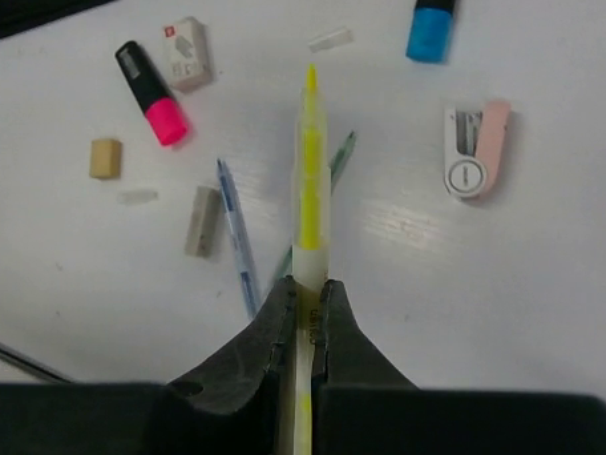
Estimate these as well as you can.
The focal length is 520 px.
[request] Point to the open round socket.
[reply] I don't see an open round socket.
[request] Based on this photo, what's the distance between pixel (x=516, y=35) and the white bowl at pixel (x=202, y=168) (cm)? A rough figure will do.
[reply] I can't spot any white bowl.
